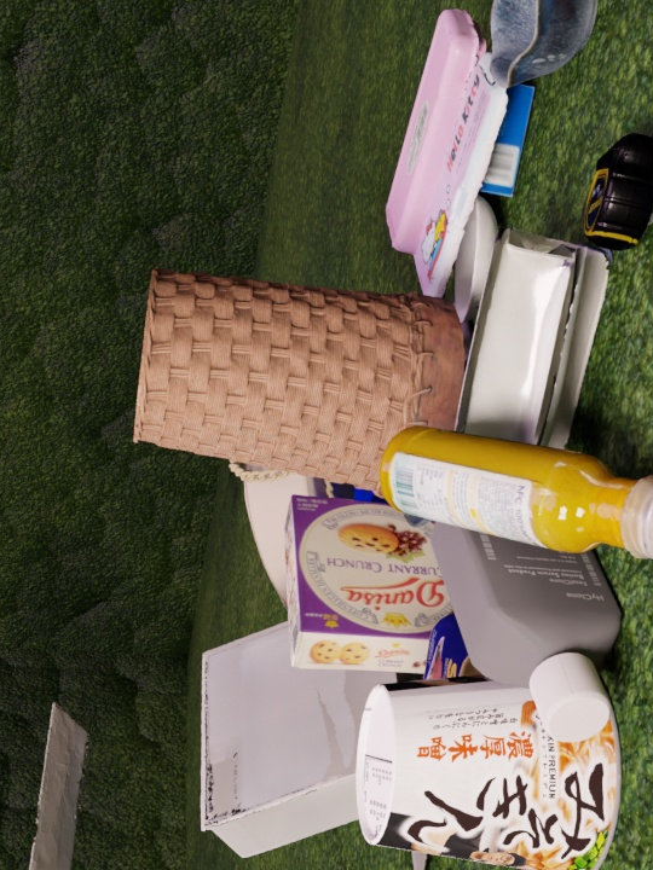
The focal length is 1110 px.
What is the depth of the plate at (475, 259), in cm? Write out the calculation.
Edges: (488, 202), (458, 320)
True span ≈ 9.8 cm
Apparent span = sqrt((488 - 458)^2 + (320 - 202)^2) = 122 px
Distance = focal length * true span / apparent span = 1110 * 9.8 / 122 = 89.2 cm
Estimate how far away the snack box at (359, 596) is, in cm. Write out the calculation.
Edges: (366, 501), (366, 670)
True span ≈ 13.0 cm
Apparent span = 670 - 501 = 169 px
Distance = focal length * true span / apparent span = 1110 * 13.0 / 169 = 85.4 cm
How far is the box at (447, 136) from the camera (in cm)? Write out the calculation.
Edges: (458, 9), (435, 296)
True span ≈ 23.3 cm
Apparent span = sqrt((458 - 435)^2 + (296 - 9)^2) = 288 px
Distance = focal length * true span / apparent span = 1110 * 23.3 / 288 = 89.8 cm
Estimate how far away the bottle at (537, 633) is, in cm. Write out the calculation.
Edges: (435, 525), (596, 732)
True span ≈ 15.0 cm
Apparent span = sqrt((596 - 435)^2 + (732 - 525)^2) = 262 px
Distance = focal length * true span / apparent span = 1110 * 15.0 / 262 = 63.5 cm
